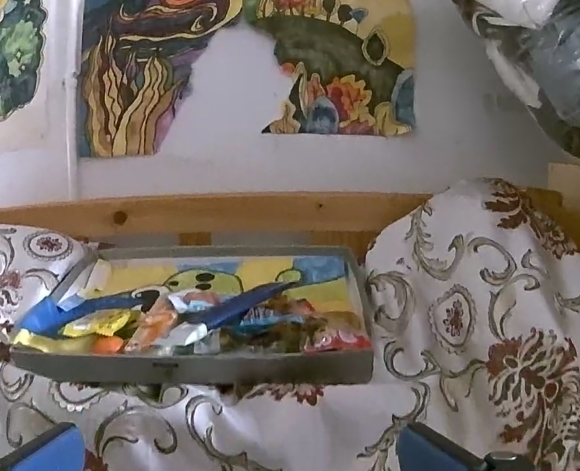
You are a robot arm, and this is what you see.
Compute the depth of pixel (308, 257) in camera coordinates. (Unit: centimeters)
Somewhere near 63.7 centimeters.
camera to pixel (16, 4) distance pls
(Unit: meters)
0.664 meters.
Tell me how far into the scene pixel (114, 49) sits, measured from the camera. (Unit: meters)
Somewhere near 0.692 meters.
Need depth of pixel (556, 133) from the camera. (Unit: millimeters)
It's about 549 millimeters away.
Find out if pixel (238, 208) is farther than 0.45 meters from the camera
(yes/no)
Yes.
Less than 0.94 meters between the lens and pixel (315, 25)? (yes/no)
Yes.
